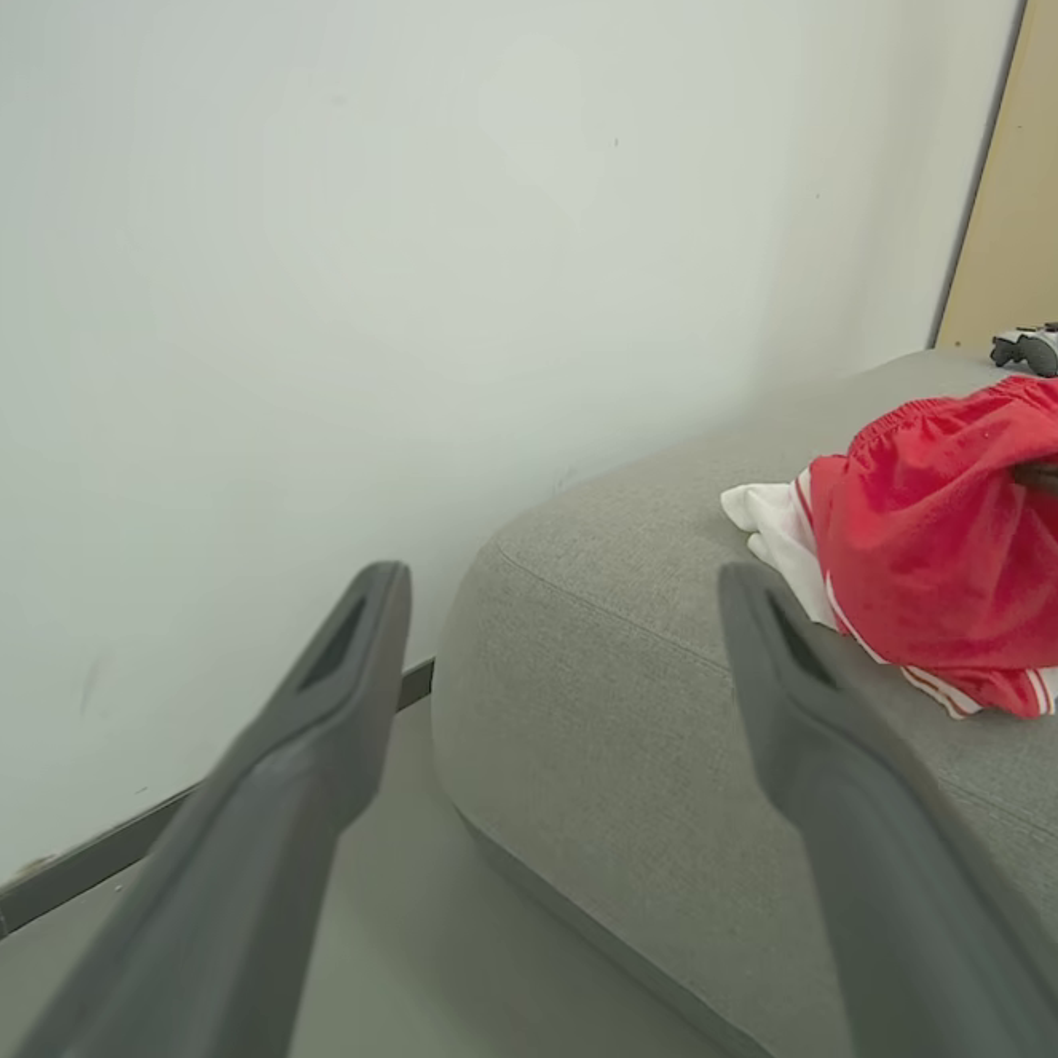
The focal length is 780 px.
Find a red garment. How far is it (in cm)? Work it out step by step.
Pixel: (988, 581)
Endpoints: (988, 706), (1000, 382)
Apparent span = √((1000 - 988)² + (706 - 382)²) = 324 px
Physical span ≈ 16.6 cm
Depth = focal length × physical span / apparent span = 780 × 16.6 / 324 = 40.0 cm
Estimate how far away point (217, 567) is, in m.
0.669
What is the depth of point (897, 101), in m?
1.425
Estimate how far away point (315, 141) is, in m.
0.612
